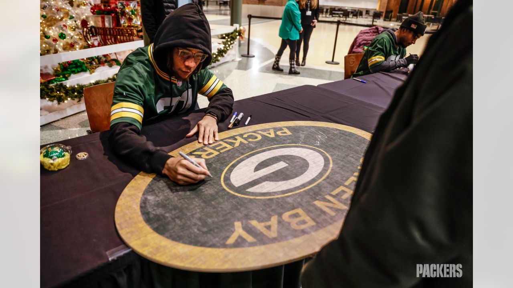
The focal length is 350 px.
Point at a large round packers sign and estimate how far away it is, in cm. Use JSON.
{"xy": [248, 199], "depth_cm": 136.8}
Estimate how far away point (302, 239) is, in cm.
122.1
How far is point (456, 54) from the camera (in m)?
0.736
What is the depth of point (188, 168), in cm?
145.1
